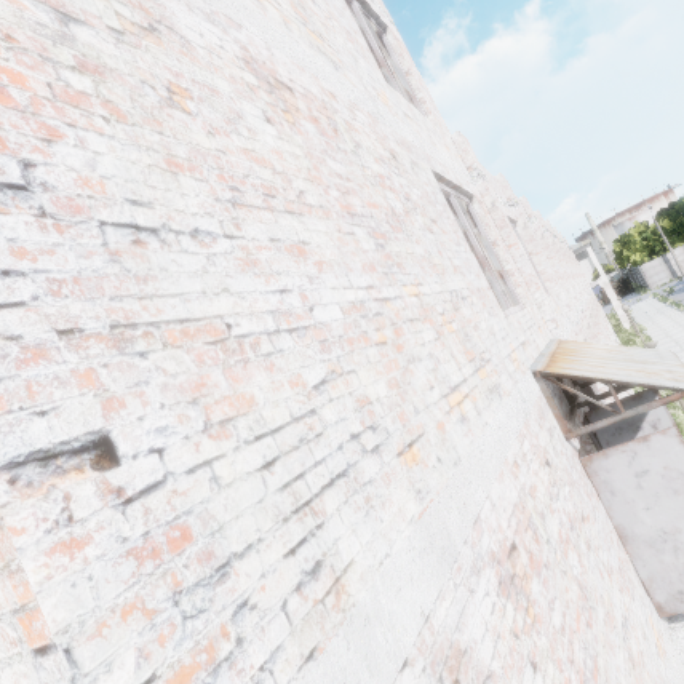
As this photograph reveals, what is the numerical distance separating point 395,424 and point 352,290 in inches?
32.9

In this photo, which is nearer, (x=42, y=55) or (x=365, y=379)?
(x=42, y=55)

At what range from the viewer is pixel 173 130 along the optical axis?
227 cm

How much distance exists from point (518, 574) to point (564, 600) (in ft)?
2.68

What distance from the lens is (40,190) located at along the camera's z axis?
159cm

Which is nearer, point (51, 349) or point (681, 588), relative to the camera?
point (51, 349)

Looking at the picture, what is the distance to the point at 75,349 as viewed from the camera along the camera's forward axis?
1447 millimetres

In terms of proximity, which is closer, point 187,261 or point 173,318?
point 173,318

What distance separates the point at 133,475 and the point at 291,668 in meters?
0.74

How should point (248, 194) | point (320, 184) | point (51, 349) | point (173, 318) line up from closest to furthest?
point (51, 349)
point (173, 318)
point (248, 194)
point (320, 184)

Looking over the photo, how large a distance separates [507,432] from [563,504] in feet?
3.74

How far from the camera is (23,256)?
1.45 meters

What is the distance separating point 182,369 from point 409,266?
8.93 feet

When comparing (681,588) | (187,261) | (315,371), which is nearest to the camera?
(187,261)

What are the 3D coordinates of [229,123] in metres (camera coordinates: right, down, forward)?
(-0.57, -1.13, 2.70)

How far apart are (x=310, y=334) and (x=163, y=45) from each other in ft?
5.10

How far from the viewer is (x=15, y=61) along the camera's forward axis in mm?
1731

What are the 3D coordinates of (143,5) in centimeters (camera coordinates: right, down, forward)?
(-94, -161, 253)

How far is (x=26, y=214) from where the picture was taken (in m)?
1.51

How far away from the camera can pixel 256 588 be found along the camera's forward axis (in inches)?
61.5

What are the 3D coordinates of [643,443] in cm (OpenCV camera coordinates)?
(368, 123, 593)

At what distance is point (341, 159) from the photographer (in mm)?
3894

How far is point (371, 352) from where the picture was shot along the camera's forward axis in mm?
2868
